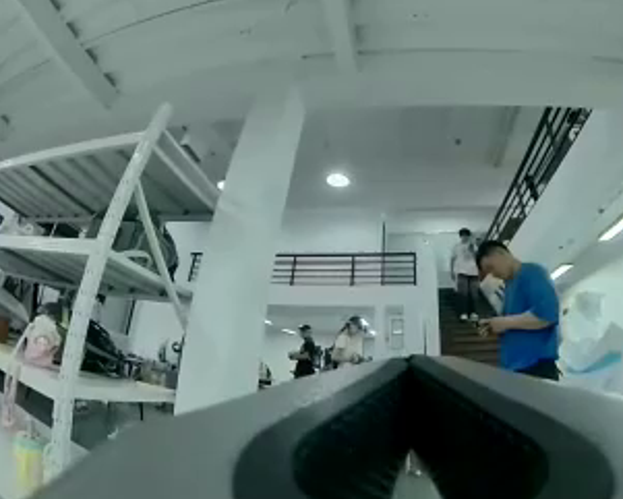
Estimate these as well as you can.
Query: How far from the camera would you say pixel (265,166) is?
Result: approximately 1458 mm
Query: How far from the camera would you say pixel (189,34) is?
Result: approximately 1700 mm
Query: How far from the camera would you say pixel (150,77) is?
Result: approximately 2063 mm
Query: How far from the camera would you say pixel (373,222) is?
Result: approximately 6766 mm
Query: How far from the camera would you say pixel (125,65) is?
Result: approximately 1971 mm
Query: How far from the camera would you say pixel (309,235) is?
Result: approximately 6950 mm
